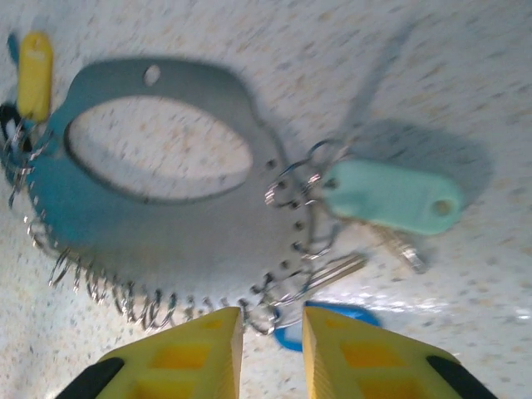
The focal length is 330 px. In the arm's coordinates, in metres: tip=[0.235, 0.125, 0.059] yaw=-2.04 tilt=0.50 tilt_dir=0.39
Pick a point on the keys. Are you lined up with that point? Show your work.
Keys: pixel (332, 270)
Spot straight below the gripper: (315, 268)
Gap right in the image: about 0.007 m
Gap up in the image: about 0.000 m
Image right, in the arm's axes = (cos(yaw), sin(yaw)) = (cos(-2.04), sin(-2.04)) = (-0.452, -0.892)
Image up, in the arm's axes = (-sin(yaw), cos(yaw)) = (0.892, -0.452)
Move = gap right * image right + gap up * image up = 0.007 * (-0.452, -0.892) + 0.000 * (0.892, -0.452) = (-0.003, -0.006) m
New position = tip + move = (0.235, 0.125) + (-0.003, -0.006) = (0.232, 0.119) m
Length of the move = sqrt((-0.003)^2 + (-0.006)^2) = 0.007 m
Lined up (within 0.02 m)? 0.007 < 0.02, so yes
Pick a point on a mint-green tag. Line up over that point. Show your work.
Mint-green tag: pixel (391, 196)
Spot straight below the gripper: (315, 268)
Gap right in the image: about 0.029 m
Gap up in the image: about 0.033 m
Image right, in the arm's axes = (cos(yaw), sin(yaw)) = (cos(-2.04), sin(-2.04)) = (-0.452, -0.892)
Image up, in the arm's axes = (-sin(yaw), cos(yaw)) = (0.892, -0.452)
Move = gap right * image right + gap up * image up = 0.029 * (-0.452, -0.892) + 0.033 * (0.892, -0.452) = (0.016, -0.041) m
New position = tip + move = (0.235, 0.125) + (0.016, -0.041) = (0.251, 0.084) m
Length of the move = sqrt(0.016^2 + (-0.041)^2) = 0.044 m
Lined up already (within 0.02 m)? 0.044 >= 0.02, so no
